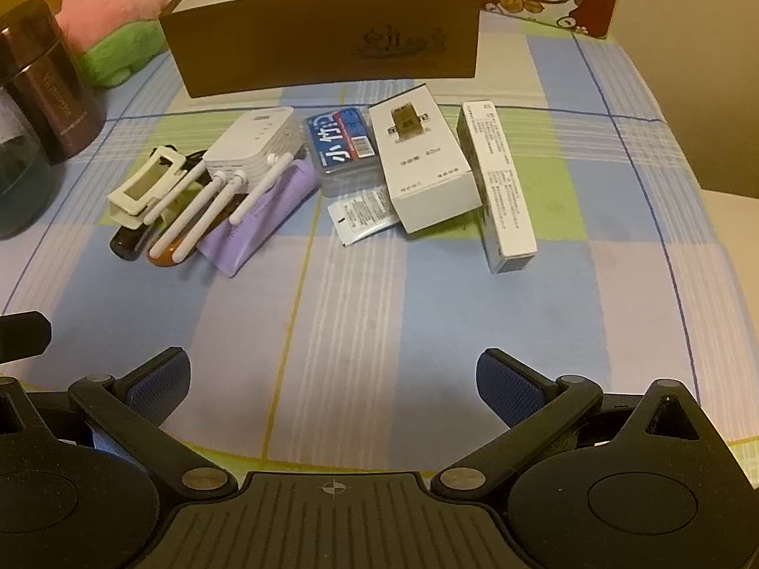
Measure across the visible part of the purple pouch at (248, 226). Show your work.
Actual size ≈ 11.3 cm
Edges: (213, 264), (309, 162)
Size in pixels = √((309 − 213)² + (264 − 162)²) = 140 px
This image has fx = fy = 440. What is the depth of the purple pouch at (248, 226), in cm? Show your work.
Depth = focal length × actual size ÷ size in pixels = 440 × 11.3 ÷ 140 = 35.5 cm
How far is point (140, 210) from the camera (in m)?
0.347
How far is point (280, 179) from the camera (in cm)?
35.1
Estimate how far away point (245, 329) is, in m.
0.304
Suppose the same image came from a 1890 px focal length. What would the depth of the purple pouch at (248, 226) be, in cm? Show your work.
Depth = focal length × actual size ÷ size in pixels = 1890 × 11.3 ÷ 140 = 152.6 cm
